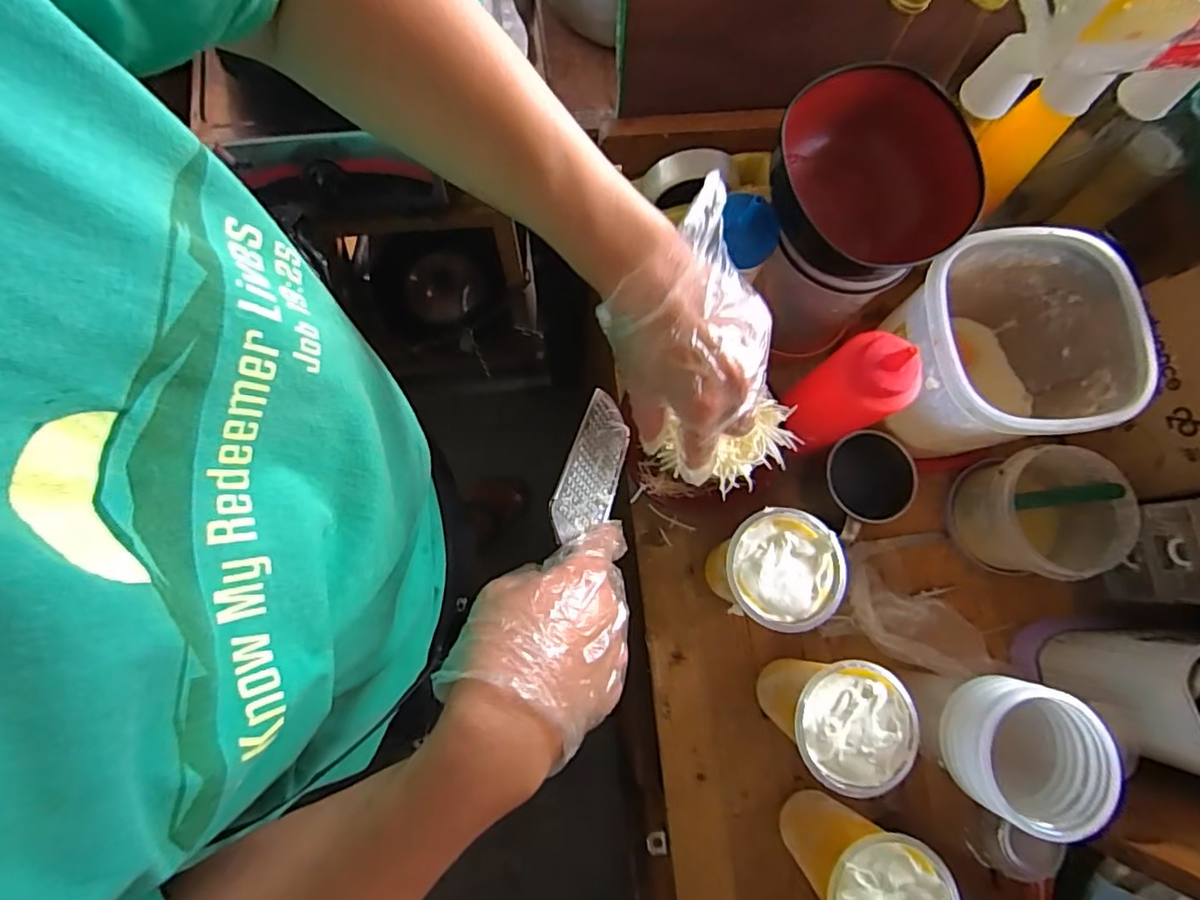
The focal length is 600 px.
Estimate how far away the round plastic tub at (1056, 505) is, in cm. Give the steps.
Endpoints: (947, 516), (1141, 516)
Actual size ≈ 18.6 cm
Size in the image = 1141 − 947 = 194 px
Distance = focal length × actual size ÷ size in the image = 600 × 18.6 ÷ 194 = 57.5 cm
